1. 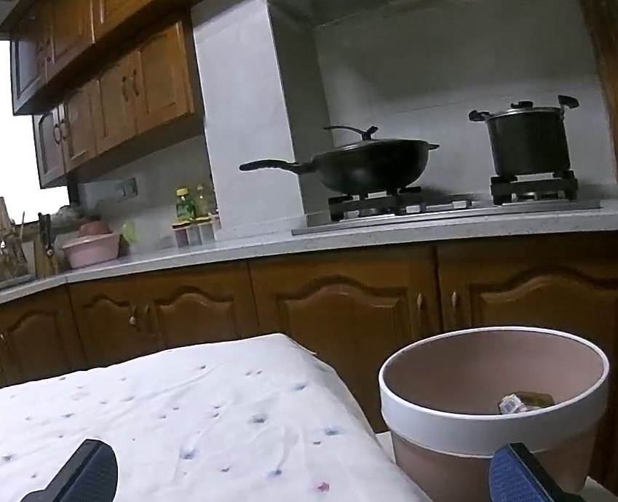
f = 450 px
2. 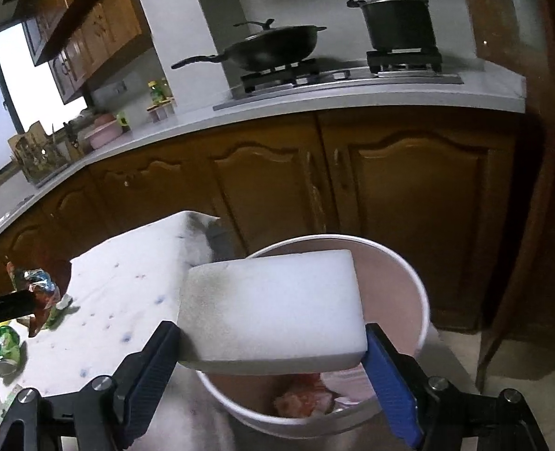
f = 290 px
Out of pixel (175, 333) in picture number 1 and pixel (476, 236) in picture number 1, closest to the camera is pixel (476, 236) in picture number 1.
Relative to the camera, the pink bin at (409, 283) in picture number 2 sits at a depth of 0.2 m.
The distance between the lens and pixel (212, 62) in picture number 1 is 1.4 m.
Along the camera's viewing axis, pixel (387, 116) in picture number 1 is 1.4 m out.
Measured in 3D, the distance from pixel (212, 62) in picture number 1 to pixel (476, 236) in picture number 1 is 1.1 m.
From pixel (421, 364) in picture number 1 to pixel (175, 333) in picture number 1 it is 1.0 m.
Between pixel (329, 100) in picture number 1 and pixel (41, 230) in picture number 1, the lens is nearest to pixel (329, 100) in picture number 1.
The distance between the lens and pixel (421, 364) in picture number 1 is 0.4 m.
